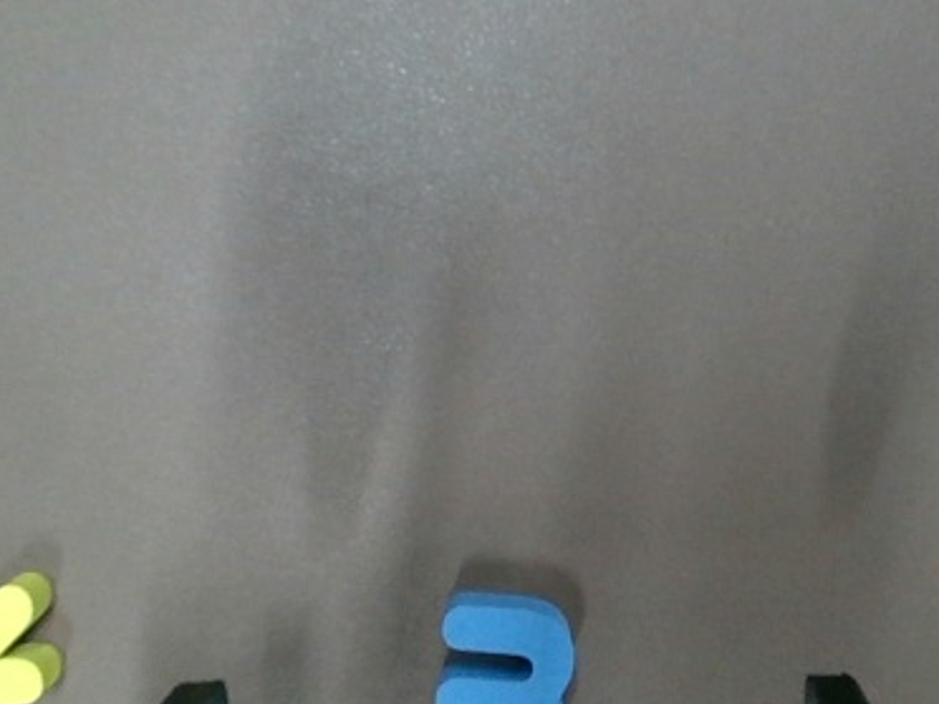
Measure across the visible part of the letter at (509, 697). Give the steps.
Real span: about 2.3 cm
Edge pixels: (438, 690), (566, 703)
Span in the image = sqrt((566 - 438)^2 + (703 - 690)^2) = 129 px
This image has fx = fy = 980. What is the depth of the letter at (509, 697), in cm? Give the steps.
Depth = focal length * real span / span in the image = 980 * 2.3 / 129 = 17.5 cm
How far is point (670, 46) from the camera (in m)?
0.173
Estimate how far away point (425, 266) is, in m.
0.174
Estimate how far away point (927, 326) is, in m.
0.179
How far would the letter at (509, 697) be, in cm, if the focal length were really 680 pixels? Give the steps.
Depth = focal length * real span / span in the image = 680 * 2.3 / 129 = 12.1 cm
